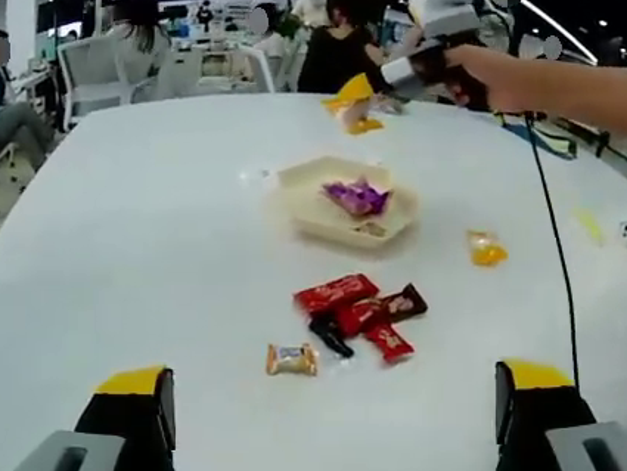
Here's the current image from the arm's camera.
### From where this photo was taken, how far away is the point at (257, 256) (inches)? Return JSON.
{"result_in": 14.1}

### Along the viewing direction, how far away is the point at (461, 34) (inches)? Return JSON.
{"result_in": 9.7}

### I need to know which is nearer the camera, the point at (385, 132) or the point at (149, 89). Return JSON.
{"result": "point at (385, 132)"}

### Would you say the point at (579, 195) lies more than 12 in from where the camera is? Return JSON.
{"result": true}

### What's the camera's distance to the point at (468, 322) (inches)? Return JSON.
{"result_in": 11.9}

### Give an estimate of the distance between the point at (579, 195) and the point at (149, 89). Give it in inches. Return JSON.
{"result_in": 81.7}

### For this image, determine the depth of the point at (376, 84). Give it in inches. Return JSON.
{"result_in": 11.7}

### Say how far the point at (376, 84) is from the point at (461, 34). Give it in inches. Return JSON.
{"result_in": 4.3}

